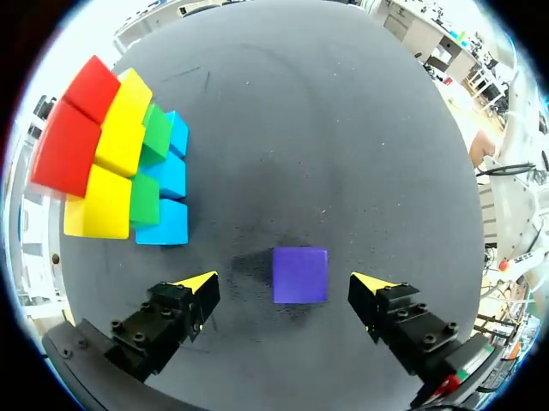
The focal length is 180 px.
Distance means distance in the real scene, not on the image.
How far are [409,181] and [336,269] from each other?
0.102 m

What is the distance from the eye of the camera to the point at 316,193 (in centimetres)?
12.9

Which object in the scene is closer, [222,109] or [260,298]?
[260,298]

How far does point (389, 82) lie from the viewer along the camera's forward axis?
0.153m

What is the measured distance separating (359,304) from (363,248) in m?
0.047

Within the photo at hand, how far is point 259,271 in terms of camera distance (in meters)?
0.120

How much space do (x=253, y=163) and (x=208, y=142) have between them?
0.046 metres

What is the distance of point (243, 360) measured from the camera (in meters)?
0.106

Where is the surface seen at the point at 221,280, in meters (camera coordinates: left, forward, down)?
(0.044, 0.118, 0.051)

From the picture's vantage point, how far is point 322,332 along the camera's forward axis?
0.111 meters

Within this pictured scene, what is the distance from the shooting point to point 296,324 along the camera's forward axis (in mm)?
113

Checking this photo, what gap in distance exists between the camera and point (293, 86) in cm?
14.7

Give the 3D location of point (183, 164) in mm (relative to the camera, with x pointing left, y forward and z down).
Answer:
(80, 126, -36)

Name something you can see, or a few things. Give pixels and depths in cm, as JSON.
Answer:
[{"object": "purple cube", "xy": [300, 275], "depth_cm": 8.7}, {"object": "table", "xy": [342, 128], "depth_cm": 13.8}]

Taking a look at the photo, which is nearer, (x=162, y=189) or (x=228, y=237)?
(x=162, y=189)

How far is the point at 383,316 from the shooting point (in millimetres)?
60

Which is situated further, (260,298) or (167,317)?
(260,298)

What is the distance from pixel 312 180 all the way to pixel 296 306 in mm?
93
